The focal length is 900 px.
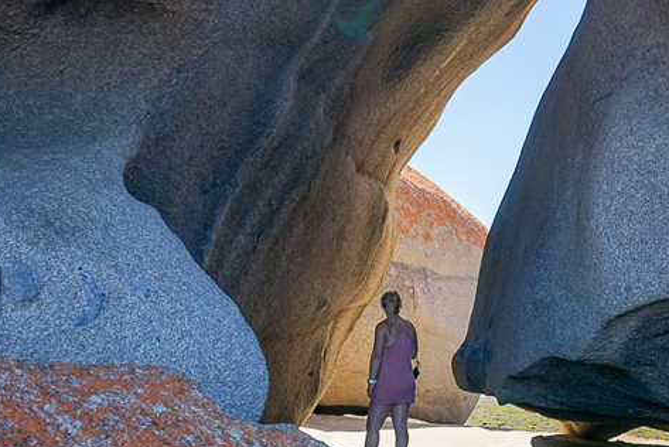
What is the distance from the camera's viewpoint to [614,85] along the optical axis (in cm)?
513

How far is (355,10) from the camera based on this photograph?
18.0ft

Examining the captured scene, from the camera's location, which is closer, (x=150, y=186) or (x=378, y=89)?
(x=150, y=186)

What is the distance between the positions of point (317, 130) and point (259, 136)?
686 millimetres

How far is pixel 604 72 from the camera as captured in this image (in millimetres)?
5289

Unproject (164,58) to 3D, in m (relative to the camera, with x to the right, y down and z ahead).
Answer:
(-0.79, -0.78, 4.41)

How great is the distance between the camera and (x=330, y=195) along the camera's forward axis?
6929 mm

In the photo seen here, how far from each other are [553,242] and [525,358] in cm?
72

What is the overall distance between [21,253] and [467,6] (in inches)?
185

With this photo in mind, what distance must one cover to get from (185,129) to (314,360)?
3.95 meters

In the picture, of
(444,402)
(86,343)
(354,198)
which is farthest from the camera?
(444,402)

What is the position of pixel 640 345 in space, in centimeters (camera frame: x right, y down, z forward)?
(166, 66, 473)

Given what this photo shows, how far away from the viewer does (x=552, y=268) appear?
516 centimetres

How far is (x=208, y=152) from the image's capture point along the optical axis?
505 centimetres

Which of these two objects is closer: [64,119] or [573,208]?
[64,119]

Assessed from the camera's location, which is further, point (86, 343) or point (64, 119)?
point (64, 119)

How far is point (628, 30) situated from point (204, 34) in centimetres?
244

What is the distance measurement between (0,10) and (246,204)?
77.4 inches

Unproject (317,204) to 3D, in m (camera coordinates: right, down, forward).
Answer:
(-0.12, -0.14, 6.76)

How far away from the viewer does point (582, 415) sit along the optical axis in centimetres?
618

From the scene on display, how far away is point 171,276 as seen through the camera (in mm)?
3307

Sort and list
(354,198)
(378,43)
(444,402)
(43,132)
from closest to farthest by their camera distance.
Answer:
(43,132) → (378,43) → (354,198) → (444,402)

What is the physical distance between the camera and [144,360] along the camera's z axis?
9.74 feet
